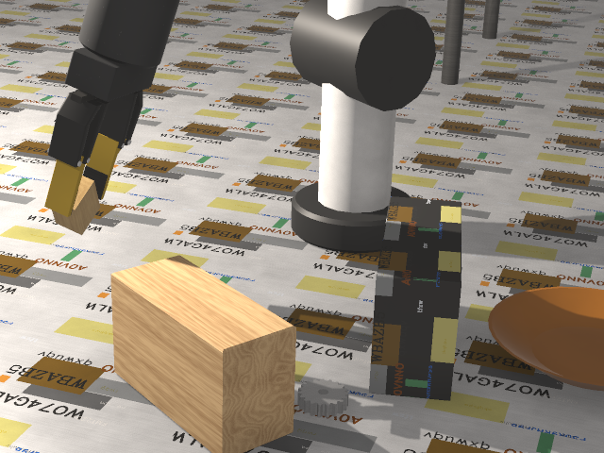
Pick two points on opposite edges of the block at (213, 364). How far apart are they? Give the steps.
Physical size ≈ 17.0 cm
Edges: (112, 301), (293, 414)
Size in pixels = √((293 - 112)² + (414 - 301)²) = 213 px
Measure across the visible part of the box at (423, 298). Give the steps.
Physical size ≈ 6.4 cm
Edges: (374, 295), (459, 301)
Size in pixels = √((459 - 374)² + (301 - 295)²) = 85 px
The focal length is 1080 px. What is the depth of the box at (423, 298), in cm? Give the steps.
Depth = focal length · physical size / size in pixels = 1080 · 6.4 / 85 = 81.3 cm
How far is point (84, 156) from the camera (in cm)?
90.3
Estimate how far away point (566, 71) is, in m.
1.863
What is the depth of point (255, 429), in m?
0.768
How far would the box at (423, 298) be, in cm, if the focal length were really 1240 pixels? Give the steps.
Depth = focal length · physical size / size in pixels = 1240 · 6.4 / 85 = 93.4 cm
